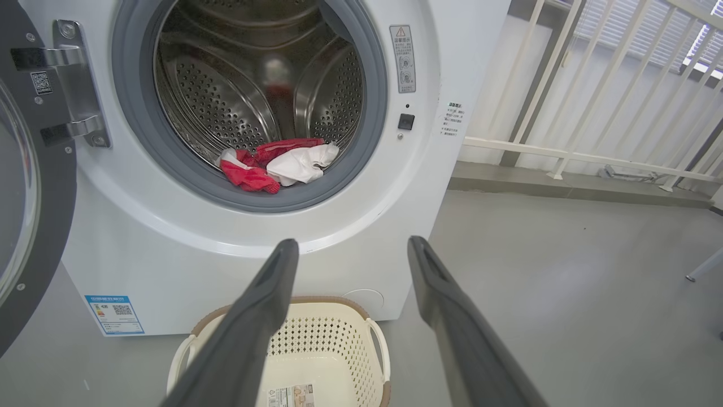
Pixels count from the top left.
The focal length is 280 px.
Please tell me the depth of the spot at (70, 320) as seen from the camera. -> 51 centimeters
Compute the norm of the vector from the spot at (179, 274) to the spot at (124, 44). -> 33 centimeters
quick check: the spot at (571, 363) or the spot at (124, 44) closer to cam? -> the spot at (124, 44)
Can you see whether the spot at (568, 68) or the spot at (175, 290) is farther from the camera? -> the spot at (568, 68)
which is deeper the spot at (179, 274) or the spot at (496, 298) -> the spot at (496, 298)
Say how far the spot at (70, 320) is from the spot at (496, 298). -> 98 centimeters
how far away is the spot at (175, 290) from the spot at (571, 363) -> 83 centimeters
